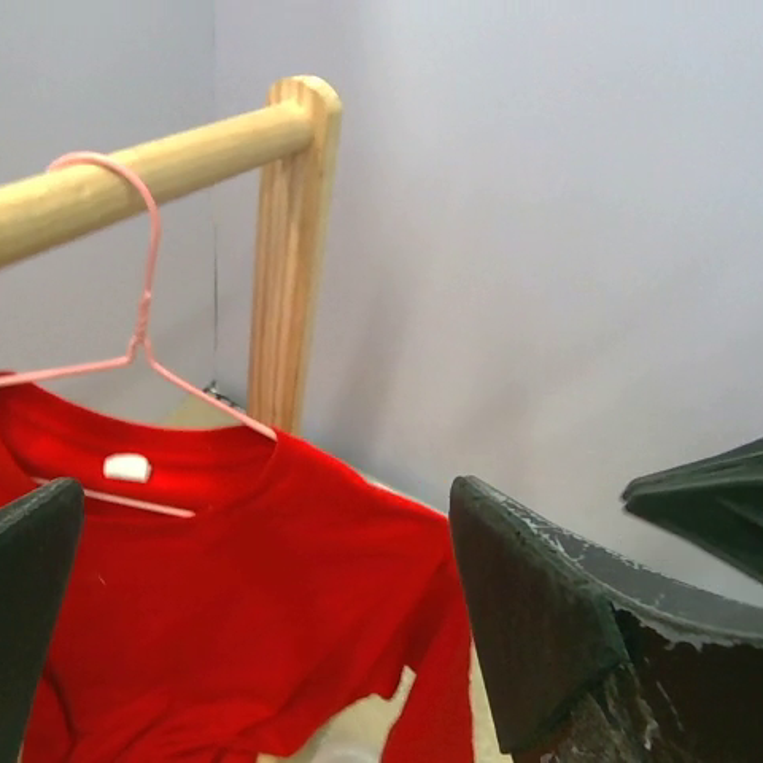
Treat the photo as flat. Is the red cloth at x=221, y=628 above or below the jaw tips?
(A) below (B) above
(A) below
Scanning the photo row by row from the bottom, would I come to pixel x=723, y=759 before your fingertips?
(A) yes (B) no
(A) yes
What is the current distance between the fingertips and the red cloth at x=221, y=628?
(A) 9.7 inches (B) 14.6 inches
(B) 14.6 inches
